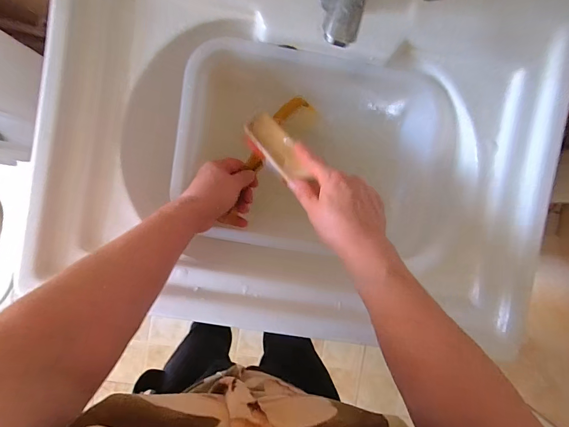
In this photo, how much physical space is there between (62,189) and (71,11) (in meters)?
0.185

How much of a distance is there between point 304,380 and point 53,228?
471 mm

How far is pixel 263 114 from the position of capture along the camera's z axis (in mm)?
432

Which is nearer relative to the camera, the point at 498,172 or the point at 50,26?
the point at 50,26

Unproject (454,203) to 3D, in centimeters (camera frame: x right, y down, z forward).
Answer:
(22.6, -1.3, 45.1)

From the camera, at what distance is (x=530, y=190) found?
419 mm

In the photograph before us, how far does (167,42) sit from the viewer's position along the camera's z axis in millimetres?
390

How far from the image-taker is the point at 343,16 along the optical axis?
0.272m

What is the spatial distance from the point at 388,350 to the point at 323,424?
0.107 metres

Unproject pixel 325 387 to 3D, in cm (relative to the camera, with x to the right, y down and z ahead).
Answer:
(7.0, 29.8, 58.2)

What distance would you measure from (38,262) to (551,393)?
1.003 meters

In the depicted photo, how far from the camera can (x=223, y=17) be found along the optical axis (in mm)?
390

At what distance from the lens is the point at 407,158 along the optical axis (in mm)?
466

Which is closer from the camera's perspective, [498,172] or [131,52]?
[131,52]

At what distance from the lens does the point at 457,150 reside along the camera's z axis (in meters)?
0.447

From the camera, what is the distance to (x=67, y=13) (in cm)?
35.0

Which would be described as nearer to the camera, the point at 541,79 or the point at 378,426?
the point at 378,426

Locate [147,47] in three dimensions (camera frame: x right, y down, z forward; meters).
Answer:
(-0.157, -0.190, 0.388)

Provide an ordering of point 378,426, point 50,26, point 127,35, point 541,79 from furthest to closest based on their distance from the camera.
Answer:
point 541,79
point 127,35
point 50,26
point 378,426

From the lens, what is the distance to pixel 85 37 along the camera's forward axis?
14.17 inches

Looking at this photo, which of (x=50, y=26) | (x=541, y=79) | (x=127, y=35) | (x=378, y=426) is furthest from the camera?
(x=541, y=79)

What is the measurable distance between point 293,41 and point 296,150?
0.442 feet

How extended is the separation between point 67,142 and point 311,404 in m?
0.349
